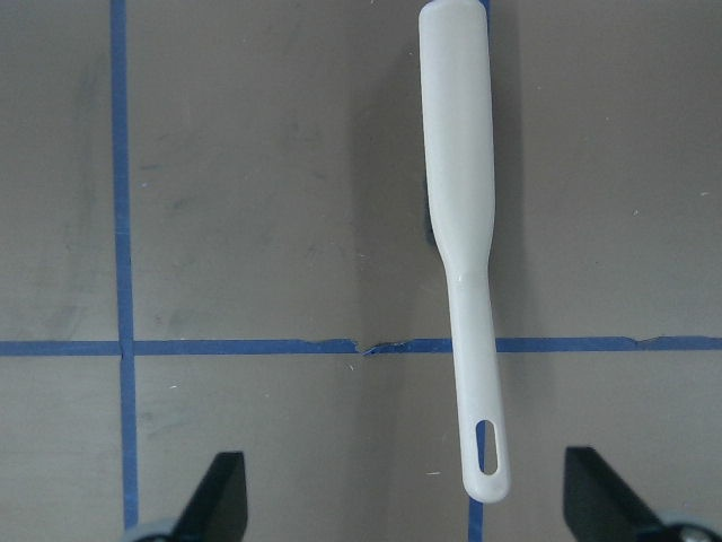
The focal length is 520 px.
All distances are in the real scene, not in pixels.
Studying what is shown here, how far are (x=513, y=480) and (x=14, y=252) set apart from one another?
37.3 cm

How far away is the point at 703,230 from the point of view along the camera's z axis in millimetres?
354

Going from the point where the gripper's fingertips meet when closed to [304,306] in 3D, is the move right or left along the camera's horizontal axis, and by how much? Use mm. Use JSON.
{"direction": "left", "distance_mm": 54}

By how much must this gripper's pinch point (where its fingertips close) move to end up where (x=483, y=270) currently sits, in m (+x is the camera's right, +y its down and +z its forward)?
(0.055, -0.058, 0.137)

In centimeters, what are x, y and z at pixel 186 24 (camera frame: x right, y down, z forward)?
(-11.7, -15.7, 33.7)

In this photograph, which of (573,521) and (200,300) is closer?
(573,521)

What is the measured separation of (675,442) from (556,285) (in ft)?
0.47

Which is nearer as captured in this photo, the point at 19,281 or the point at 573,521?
the point at 573,521

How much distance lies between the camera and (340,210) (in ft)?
1.14

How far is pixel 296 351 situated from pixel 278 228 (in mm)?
84

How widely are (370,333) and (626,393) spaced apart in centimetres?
18.3

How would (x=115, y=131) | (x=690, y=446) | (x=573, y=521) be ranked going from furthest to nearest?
(x=690, y=446) → (x=115, y=131) → (x=573, y=521)

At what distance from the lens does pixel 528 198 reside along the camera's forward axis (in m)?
0.35

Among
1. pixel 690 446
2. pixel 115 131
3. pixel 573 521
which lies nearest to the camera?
pixel 573 521

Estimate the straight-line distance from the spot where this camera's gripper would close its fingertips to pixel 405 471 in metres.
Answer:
0.22

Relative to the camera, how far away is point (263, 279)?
13.81 inches

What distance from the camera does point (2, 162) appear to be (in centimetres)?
34.1

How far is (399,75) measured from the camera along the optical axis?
342mm

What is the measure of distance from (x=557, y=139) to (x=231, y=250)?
0.752 feet

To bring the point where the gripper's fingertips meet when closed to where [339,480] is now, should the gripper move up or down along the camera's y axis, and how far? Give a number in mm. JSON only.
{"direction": "down", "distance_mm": 88}

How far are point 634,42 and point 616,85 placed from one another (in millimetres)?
30

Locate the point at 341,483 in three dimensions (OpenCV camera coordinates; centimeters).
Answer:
(-1.8, 15.0, 36.2)

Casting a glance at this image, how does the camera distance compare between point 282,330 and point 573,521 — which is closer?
point 573,521

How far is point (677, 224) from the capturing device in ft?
1.16

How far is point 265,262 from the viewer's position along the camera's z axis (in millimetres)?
350

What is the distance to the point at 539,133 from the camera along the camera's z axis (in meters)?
0.35

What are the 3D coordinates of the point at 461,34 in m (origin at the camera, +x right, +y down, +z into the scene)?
(0.053, -0.130, 0.290)
